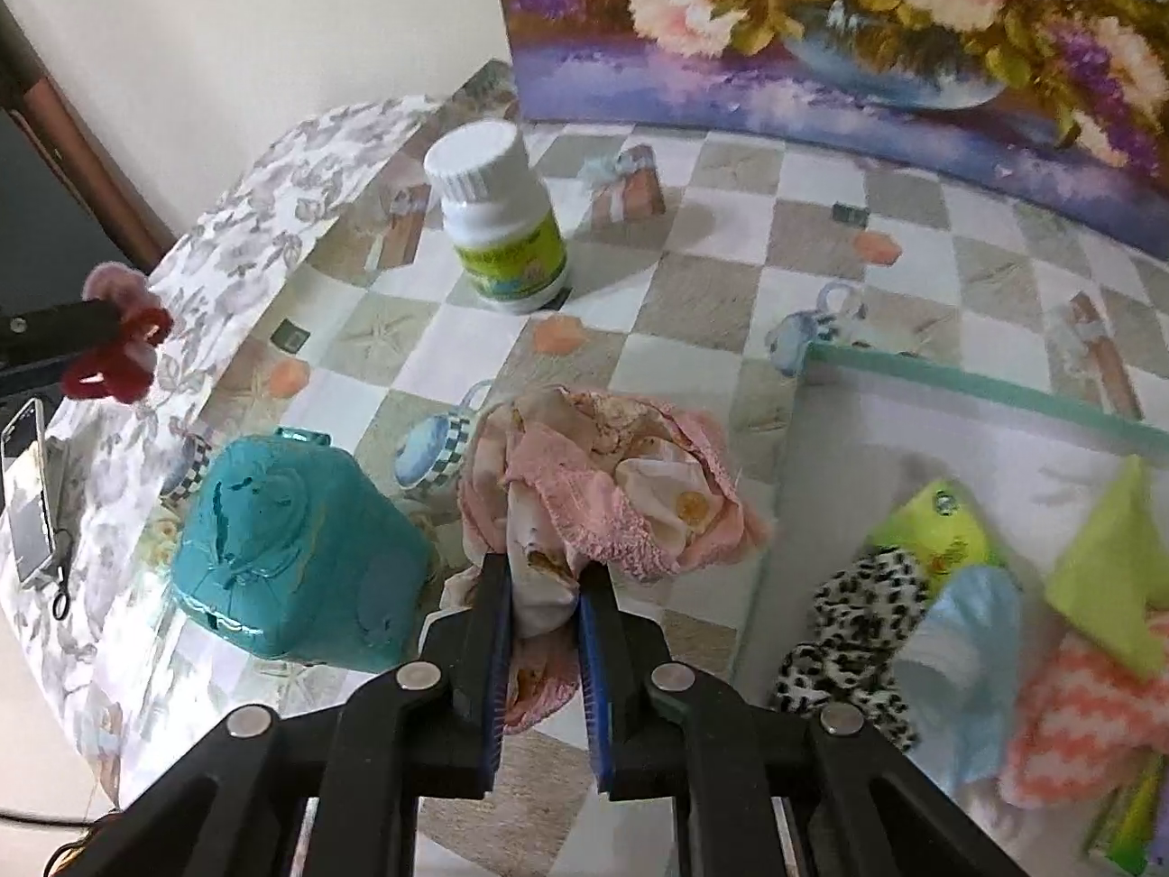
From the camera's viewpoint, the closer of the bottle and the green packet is the green packet.
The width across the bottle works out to 2 inches.
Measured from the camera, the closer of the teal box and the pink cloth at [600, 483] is the pink cloth.
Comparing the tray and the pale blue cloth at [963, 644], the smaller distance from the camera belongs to the pale blue cloth.
